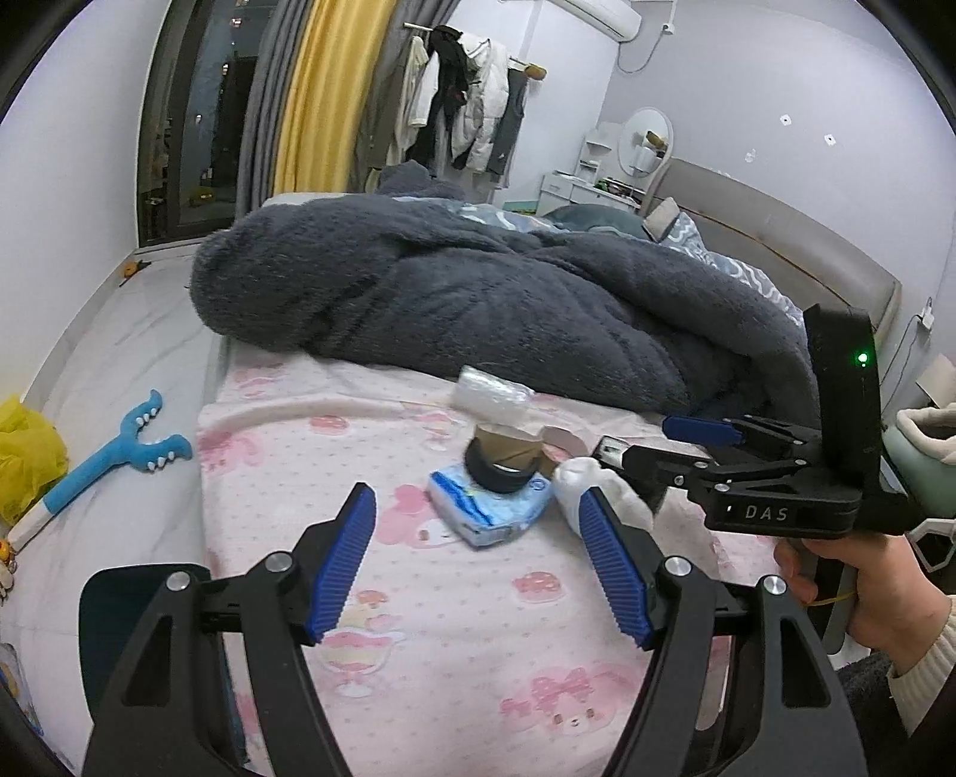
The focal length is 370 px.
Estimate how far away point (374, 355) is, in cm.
32.9
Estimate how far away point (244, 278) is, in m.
0.246
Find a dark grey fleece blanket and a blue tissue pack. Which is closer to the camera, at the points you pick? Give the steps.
Dark grey fleece blanket: at (366, 279), depth ≈ 30.2 cm
Blue tissue pack: at (486, 516), depth ≈ 21.0 cm
Depths: 21.0 < 30.2
Answer: blue tissue pack
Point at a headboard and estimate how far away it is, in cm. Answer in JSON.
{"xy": [741, 222], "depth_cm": 134.3}
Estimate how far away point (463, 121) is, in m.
1.610
